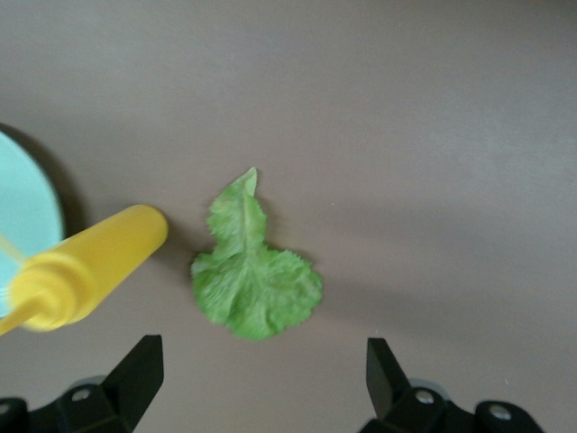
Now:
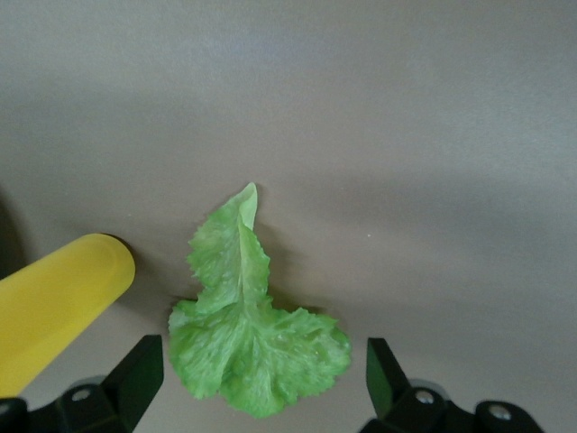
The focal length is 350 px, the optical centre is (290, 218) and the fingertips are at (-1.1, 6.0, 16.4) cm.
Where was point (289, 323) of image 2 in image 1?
[278, 261]
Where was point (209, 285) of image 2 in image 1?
[222, 240]
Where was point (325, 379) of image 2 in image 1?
[304, 310]
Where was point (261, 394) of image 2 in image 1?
[258, 321]
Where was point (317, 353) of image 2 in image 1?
[298, 289]
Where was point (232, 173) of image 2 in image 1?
[238, 161]
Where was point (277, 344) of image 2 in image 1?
[269, 284]
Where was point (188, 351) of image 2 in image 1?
[206, 287]
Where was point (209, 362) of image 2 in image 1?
[221, 295]
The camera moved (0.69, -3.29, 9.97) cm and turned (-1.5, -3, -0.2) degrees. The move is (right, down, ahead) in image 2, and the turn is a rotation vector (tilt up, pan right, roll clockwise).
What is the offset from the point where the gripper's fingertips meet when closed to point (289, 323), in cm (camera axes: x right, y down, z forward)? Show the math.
Same point in image 1: (278, 261)
Lens distortion: small
Without the rotation = (278, 261) rotated by (1.5, 3, 0.2) degrees = (296, 252)
Parallax in y = 252 - 323 = -71 px
Pixels from centre = 252 - 218 = 34 px
Depth = (focal length × move down - pixels from centre × move ahead) / parallax = (350 × (-3.29) - 34 × 9.97) / (-71) = (-1151.5 - 338.98) / (-71) = -1490.48 / (-71) = 21.0 cm
Right of the camera = (x - centre x) × depth / focal length = (289 - 290) × 21.0 / 350 = -0.1 cm
Down from the camera = (y - centre y) × depth / focal length = (323 - 218) × 21.0 / 350 = 6.3 cm
From the fingertips = (right, down, depth) - fingertips = (-0.1, 6.3, 21.0) - (-1.1, 6.0, 16.4) = (1.0, 0.3, 4.6) cm
Between the fingers? no
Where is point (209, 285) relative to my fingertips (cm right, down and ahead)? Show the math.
Same point in image 1: (222, 240)
Lens distortion: small
Without the rotation = (222, 240) rotated by (1.5, 3, 0.2) degrees = (241, 230)
Parallax in y = 230 - 285 = -55 px
Pixels from centre = 230 - 218 = 12 px
Depth = (focal length × move down - pixels from centre × move ahead) / parallax = (350 × (-3.29) - 12 × 9.97) / (-55) = (-1151.5 - 119.64) / (-55) = -1271.14 / (-55) = 23.1 cm
Right of the camera = (x - centre x) × depth / focal length = (209 - 290) × 23.1 / 350 = -5.3 cm
Down from the camera = (y - centre y) × depth / focal length = (285 - 218) × 23.1 / 350 = 4.4 cm
From the fingertips = (right, down, depth) - fingertips = (-5.3, 4.4, 23.1) - (-1.1, 6.0, 16.4) = (-4.2, -1.6, 6.7) cm
Between the fingers? no
